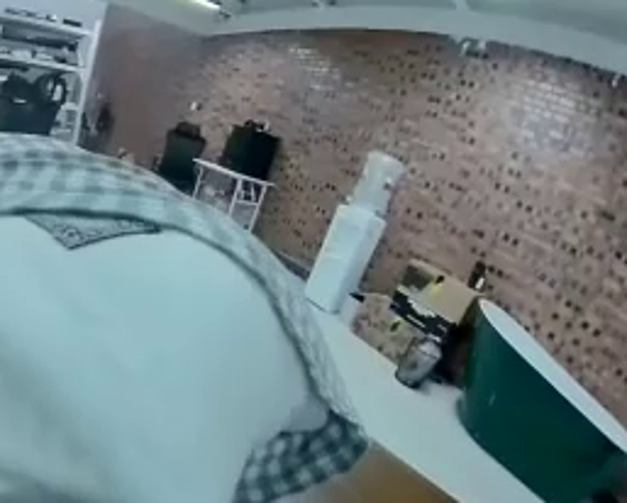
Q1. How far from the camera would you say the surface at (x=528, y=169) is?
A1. About 2.707 m.

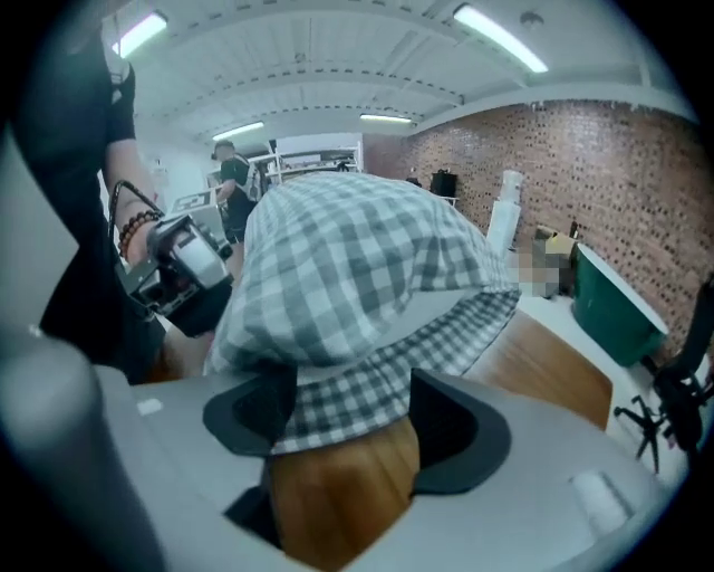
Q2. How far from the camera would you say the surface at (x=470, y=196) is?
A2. About 2.649 m.

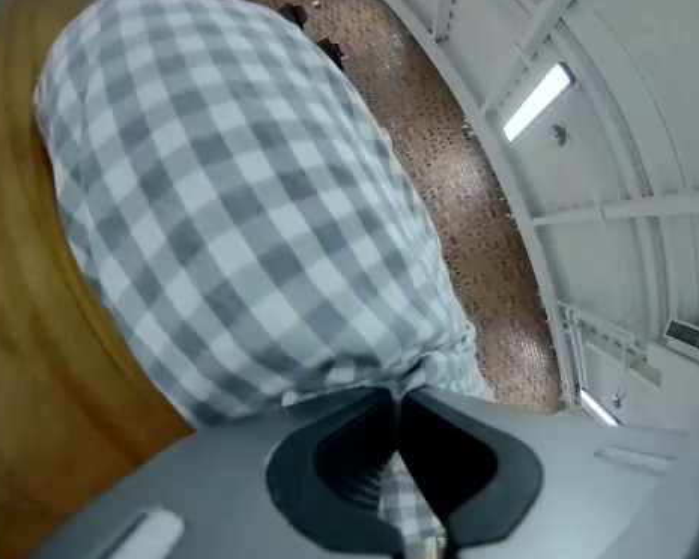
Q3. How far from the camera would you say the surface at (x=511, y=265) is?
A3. About 2.798 m.

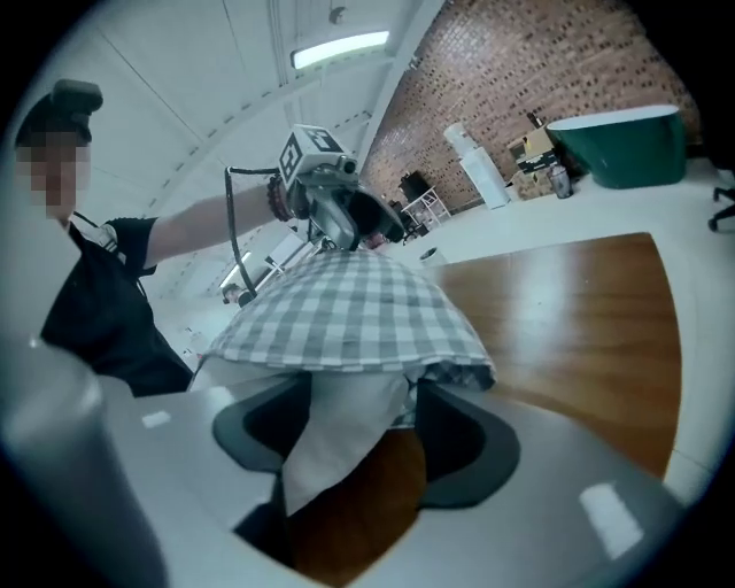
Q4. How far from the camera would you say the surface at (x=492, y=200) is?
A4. About 2.057 m.

